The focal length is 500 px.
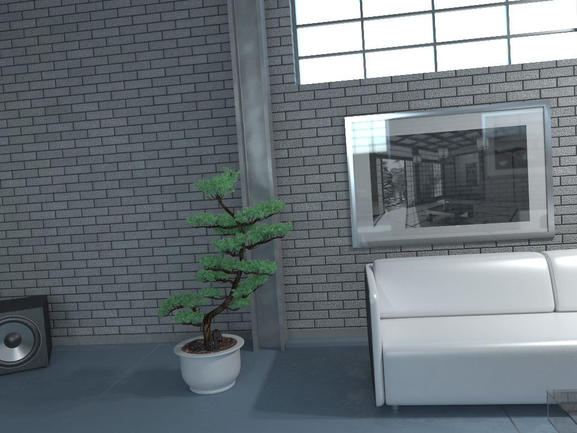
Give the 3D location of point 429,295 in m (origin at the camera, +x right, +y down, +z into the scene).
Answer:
(0.87, 0.49, 3.07)

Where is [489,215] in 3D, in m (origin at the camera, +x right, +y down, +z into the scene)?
(1.51, -0.01, 3.75)

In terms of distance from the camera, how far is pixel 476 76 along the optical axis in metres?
3.71

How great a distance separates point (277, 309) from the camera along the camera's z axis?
381 centimetres

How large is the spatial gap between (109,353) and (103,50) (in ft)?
7.99

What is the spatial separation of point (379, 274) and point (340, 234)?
808mm

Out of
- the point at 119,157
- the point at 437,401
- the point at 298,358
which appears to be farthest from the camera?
the point at 119,157

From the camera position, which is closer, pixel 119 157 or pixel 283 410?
pixel 283 410

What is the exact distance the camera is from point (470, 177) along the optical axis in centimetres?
375

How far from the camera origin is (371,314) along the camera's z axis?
255 cm

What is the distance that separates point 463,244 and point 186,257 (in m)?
2.19

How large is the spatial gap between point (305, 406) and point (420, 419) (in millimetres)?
623

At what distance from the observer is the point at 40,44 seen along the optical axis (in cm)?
411

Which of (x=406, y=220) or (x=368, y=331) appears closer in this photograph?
(x=368, y=331)

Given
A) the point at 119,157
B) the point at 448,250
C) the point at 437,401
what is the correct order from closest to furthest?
the point at 437,401
the point at 448,250
the point at 119,157

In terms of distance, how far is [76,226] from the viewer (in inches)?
165

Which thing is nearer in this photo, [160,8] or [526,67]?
[526,67]

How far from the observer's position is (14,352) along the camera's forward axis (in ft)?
12.0

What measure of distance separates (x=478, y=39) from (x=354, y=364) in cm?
262

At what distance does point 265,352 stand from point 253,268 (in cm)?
115

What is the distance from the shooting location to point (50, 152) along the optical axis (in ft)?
13.7

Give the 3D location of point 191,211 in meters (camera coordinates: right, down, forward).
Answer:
(-0.79, -0.04, 4.06)

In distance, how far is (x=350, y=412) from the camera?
8.79 ft
